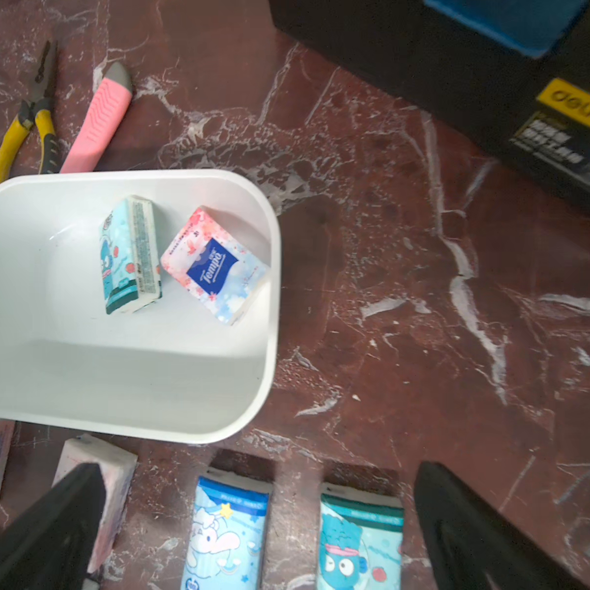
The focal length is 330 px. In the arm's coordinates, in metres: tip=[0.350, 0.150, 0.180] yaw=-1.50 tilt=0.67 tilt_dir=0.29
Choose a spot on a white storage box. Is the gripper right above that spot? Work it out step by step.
White storage box: at (162, 373)
Going straight down, the gripper lands at: (294, 404)
Gap right in the image ≈ -0.108 m
Gap up in the image ≈ 0.021 m
Image right, in the arm's axes = (cos(yaw), sin(yaw)) = (cos(-1.50), sin(-1.50)) = (0.071, -0.997)
Image up, in the arm's axes = (-sin(yaw), cos(yaw)) = (0.997, 0.071)
Move = gap right × image right + gap up × image up = -0.108 × (0.071, -0.997) + 0.021 × (0.997, 0.071) = (0.013, 0.109) m
Goal = tip + move = (0.350, 0.150) + (0.013, 0.109) = (0.363, 0.259) m
Length of the move = √(0.013² + 0.109²) = 0.110 m
Lined up (within 0.02 m)? 0.110 ≥ 0.02, so no
